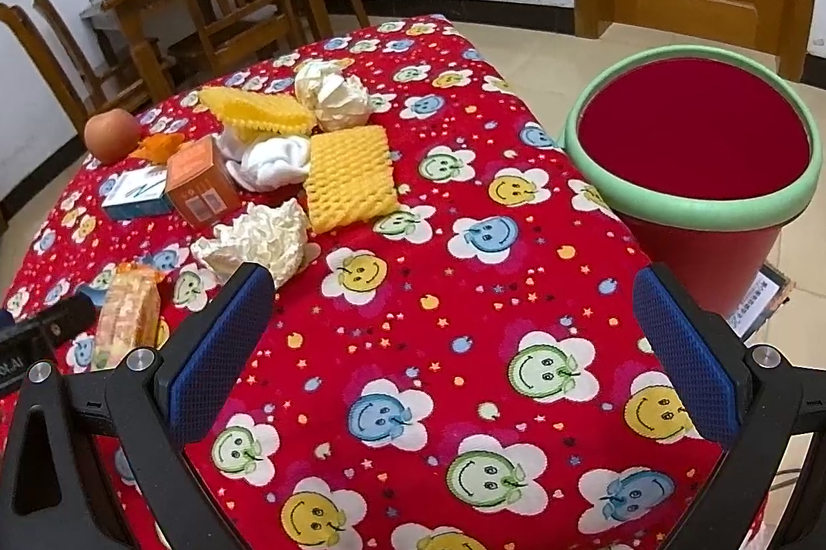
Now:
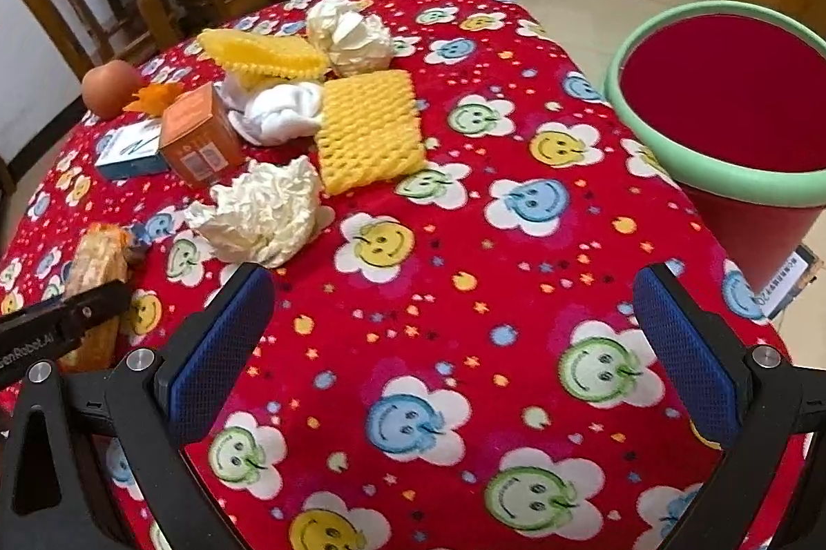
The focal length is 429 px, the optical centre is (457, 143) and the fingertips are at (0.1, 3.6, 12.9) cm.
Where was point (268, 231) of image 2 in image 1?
[264, 262]
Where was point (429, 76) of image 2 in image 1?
[403, 130]
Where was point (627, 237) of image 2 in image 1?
[568, 262]
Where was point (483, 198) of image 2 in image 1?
[446, 234]
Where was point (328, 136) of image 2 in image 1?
[314, 183]
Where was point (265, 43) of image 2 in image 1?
[259, 102]
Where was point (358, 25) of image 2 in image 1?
[340, 85]
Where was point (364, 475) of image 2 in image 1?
[345, 461]
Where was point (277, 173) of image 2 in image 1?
[271, 213]
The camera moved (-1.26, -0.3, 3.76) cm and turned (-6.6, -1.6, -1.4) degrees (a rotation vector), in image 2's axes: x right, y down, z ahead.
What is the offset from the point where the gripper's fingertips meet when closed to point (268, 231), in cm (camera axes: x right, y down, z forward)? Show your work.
In image 1: (264, 262)
Lens distortion: too large to triangulate
Estimated depth ≈ 17.8 cm
Right of the camera ≈ -8.6 cm
Down from the camera ≈ 4.0 cm
Offset = (right, down, depth) − fingertips = (-8.6, 4.0, 17.8) − (0.1, 3.6, 12.9) = (-8.7, 0.4, 4.9) cm
Is that point where the fingertips would close? no
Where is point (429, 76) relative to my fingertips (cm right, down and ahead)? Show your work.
In image 1: (403, 130)
Lens distortion: small
Without the rotation = (403, 130) rotated by (6.6, 1.6, 1.4) degrees = (416, 79)
Shift in x = 416 − 429 = -13 px
Pixels from centre = 416 − 457 = -41 px
Depth = (focal length × move right − pixels from centre × move ahead) ÷ shift = (429 × (-1.26) − (-41) × 3.76) ÷ (-13) = (-540.54 − (-154.16)) ÷ (-13) = -386.38 ÷ (-13) = 29.7 cm
Right of the camera = (x − centre x) × depth ÷ focal length = (429 − 457) × 29.7 ÷ 429 = -1.9 cm
Down from the camera = (y − centre y) × depth ÷ focal length = (76 − 143) × 29.7 ÷ 429 = -4.6 cm
Offset = (right, down, depth) − fingertips = (-1.9, -4.6, 29.7) − (0.1, 3.6, 12.9) = (-2.0, -8.2, 16.8) cm
Is that point where the fingertips would close? no
